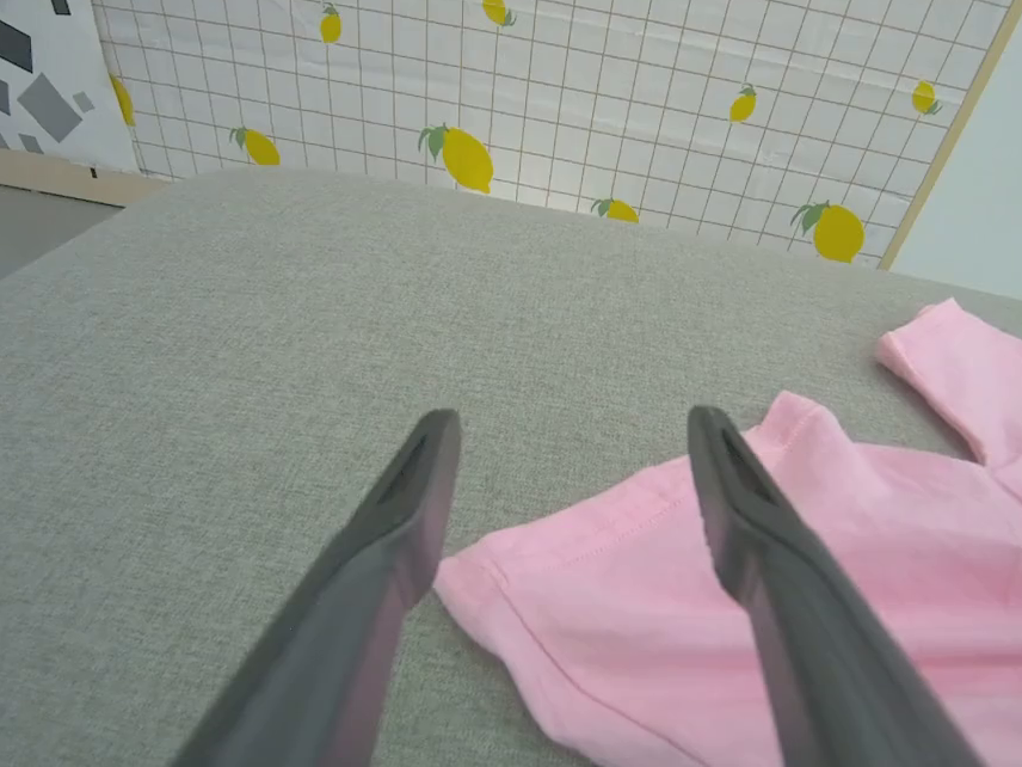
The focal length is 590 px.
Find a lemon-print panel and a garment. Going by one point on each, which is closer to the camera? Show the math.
Lemon-print panel: at (565, 85), depth ≈ 82.3 cm
Garment: at (923, 599), depth ≈ 18.9 cm
Compare the depths: 18.9 < 82.3
Closer to the camera: garment
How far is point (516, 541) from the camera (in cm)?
18.4
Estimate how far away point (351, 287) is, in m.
0.303
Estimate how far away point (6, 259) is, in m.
0.899
